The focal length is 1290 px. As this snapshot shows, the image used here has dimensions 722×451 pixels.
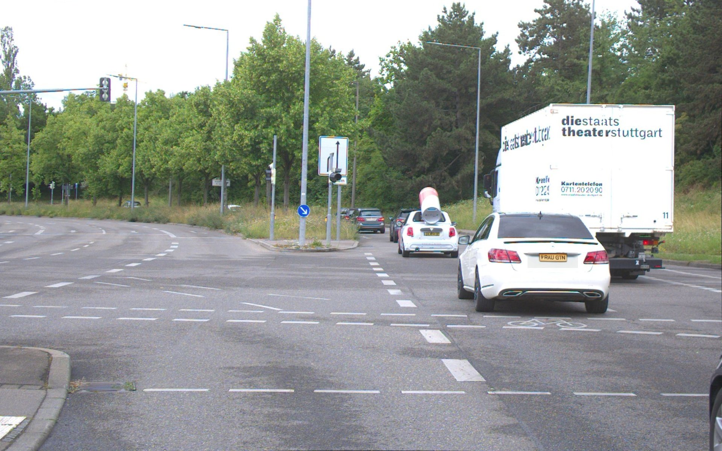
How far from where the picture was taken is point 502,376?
11.4 metres

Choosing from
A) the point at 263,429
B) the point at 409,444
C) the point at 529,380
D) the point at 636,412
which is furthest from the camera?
the point at 529,380

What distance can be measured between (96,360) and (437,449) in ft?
16.5

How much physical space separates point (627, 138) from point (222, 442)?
1908 centimetres

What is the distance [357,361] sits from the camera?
40.9 ft

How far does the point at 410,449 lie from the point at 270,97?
5428 cm

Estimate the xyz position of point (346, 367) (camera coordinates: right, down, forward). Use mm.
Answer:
(-111, 1336, 11834)

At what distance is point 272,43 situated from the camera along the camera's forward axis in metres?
63.1

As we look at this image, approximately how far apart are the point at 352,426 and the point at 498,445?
3.66 ft

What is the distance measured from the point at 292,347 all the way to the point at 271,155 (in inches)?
1905

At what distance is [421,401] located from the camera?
992 centimetres

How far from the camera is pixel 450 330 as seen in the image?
1556 cm

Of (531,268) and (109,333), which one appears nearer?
(109,333)

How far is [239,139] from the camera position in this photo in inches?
2434

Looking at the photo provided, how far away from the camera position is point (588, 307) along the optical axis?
19.7m

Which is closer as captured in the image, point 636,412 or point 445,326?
point 636,412

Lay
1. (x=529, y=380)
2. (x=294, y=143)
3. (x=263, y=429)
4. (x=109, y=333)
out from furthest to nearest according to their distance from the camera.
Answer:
(x=294, y=143), (x=109, y=333), (x=529, y=380), (x=263, y=429)

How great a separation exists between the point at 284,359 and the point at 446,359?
1612mm

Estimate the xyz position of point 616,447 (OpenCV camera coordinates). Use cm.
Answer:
(163, 143, 816)

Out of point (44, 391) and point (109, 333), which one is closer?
point (44, 391)

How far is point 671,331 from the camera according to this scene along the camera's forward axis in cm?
1608

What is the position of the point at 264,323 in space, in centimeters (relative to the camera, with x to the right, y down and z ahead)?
(-119, 128, 1621)

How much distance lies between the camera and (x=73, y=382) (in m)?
10.5
